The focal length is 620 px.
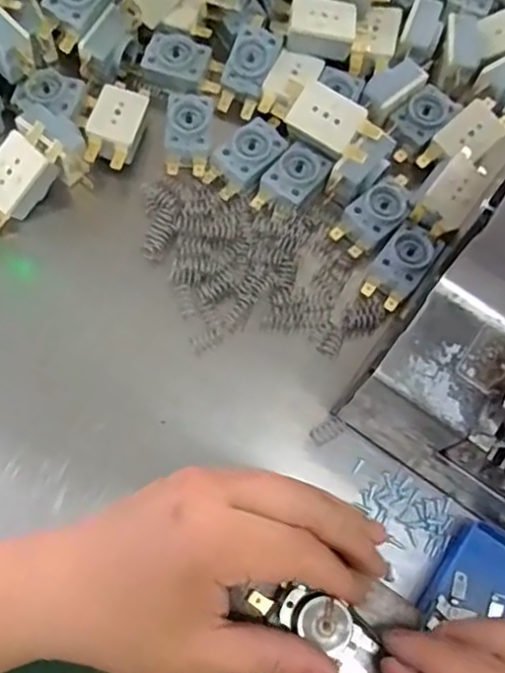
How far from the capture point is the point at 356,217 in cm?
35.4

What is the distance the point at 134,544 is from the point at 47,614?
0.047 meters

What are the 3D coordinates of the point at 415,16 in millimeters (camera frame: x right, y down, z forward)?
(96, -188, 390)

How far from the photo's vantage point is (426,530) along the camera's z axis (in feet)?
1.013

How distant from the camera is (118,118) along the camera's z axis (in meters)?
0.357

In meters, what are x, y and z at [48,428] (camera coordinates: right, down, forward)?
(-0.106, 0.048, 0.315)

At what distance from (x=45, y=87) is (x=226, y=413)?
0.702 ft

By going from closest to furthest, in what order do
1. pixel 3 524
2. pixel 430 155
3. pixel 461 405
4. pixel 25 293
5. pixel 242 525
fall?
pixel 242 525 < pixel 461 405 < pixel 3 524 < pixel 25 293 < pixel 430 155

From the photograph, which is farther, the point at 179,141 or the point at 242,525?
the point at 179,141

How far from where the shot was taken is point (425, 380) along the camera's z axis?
252 millimetres

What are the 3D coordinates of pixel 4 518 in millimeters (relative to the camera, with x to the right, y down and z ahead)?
(-124, 91, 298)

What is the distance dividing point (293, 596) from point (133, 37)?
0.325 meters

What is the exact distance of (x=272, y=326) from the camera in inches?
13.37

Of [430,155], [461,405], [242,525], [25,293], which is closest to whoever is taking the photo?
[242,525]

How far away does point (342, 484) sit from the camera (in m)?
0.314

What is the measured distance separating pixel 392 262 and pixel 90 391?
0.576ft

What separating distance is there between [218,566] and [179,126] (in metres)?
0.247

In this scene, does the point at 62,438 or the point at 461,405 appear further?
the point at 62,438

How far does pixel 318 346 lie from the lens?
338mm

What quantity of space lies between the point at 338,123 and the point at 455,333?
0.490 ft

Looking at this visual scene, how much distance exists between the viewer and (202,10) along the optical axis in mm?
390

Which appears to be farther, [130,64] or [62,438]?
[130,64]

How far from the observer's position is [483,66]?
39.2 centimetres
